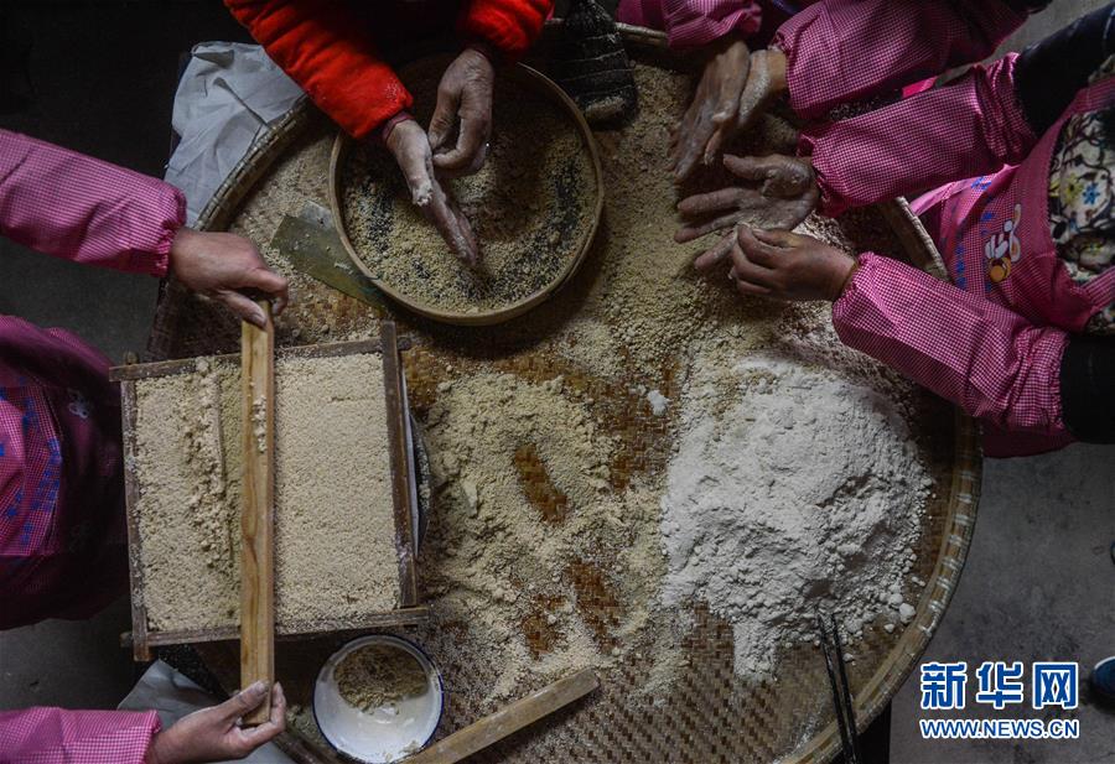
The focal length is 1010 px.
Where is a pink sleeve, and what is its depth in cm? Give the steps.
Position in the image: (922, 140)
Edge pixels: (818, 175), (1018, 108)
Size in the image = √((1018 − 818)² + (175 − 108)²) = 211 px
Physical size ≈ 26.1 cm
Distance from the camera = focal length × physical size ÷ size in the image = 1010 × 26.1 ÷ 211 = 124.9 cm
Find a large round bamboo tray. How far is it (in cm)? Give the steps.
Position in the image: (514, 351)
Edge pixels: (211, 208), (880, 710)
Size in the image = √((880 − 211)² + (710 − 208)²) = 836 px
Physical size ≈ 106.2 cm
Distance from the camera = focal length × physical size ÷ size in the image = 1010 × 106.2 ÷ 836 = 128.3 cm
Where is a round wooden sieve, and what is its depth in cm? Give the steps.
Position in the image: (533, 297)
Edge pixels: (367, 275), (597, 156)
Size in the image = √((597 − 367)² + (275 − 156)²) = 259 px
Physical size ≈ 32.4 cm
Distance from the camera = focal length × physical size ÷ size in the image = 1010 × 32.4 ÷ 259 = 126.3 cm
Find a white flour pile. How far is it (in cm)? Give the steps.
Position in the image: (788, 504)
Edge pixels: (773, 355), (800, 640)
Size in the image = √((800 − 773)² + (640 − 355)²) = 286 px
Physical size ≈ 34.9 cm
Distance from the camera = focal length × physical size ÷ size in the image = 1010 × 34.9 ÷ 286 = 123.2 cm
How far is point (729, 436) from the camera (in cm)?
124.6
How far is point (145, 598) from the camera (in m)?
1.146
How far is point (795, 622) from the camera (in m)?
1.241
